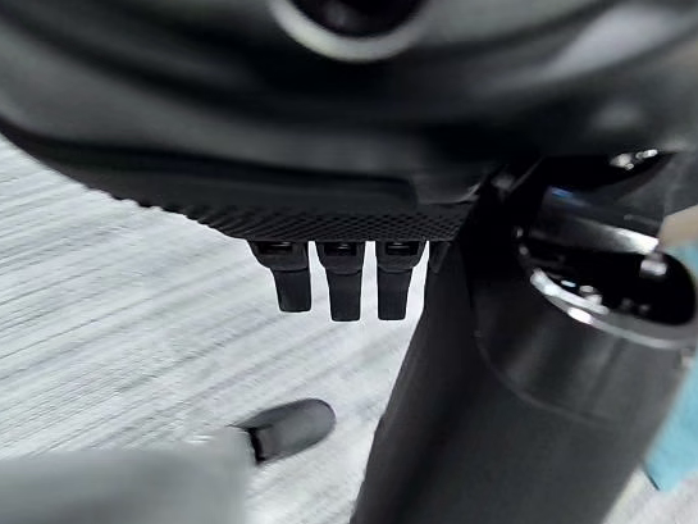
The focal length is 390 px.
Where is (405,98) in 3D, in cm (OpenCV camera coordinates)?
(0.8, -2.3, 5.6)

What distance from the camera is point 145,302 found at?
0.588 metres

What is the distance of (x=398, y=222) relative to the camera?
81 mm

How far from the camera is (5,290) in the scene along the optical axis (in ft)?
1.885

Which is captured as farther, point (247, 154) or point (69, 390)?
point (69, 390)

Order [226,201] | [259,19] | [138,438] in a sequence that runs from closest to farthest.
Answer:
1. [259,19]
2. [226,201]
3. [138,438]

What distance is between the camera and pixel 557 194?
0.060m

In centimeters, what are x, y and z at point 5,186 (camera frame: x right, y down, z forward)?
(-48.5, -10.6, 60.4)

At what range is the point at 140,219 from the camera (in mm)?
617

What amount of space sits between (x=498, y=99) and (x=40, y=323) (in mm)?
683

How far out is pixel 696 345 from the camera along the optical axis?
0.052 m

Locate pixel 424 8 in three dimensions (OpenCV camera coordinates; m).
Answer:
(0.009, -0.030, 0.048)

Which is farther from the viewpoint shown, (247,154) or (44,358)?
(44,358)

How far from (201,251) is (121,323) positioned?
14.6 centimetres

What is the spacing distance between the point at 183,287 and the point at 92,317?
0.121m

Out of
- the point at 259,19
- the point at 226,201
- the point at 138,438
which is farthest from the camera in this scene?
the point at 138,438

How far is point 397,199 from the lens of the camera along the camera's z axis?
2.78 inches

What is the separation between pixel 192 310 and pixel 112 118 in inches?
22.44

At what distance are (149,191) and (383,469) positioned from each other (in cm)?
7.5

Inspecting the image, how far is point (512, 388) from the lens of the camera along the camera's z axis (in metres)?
0.061

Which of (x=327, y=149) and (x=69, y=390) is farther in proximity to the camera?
(x=69, y=390)

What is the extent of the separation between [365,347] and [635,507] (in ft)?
1.741

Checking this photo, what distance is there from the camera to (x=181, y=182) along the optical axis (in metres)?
0.070
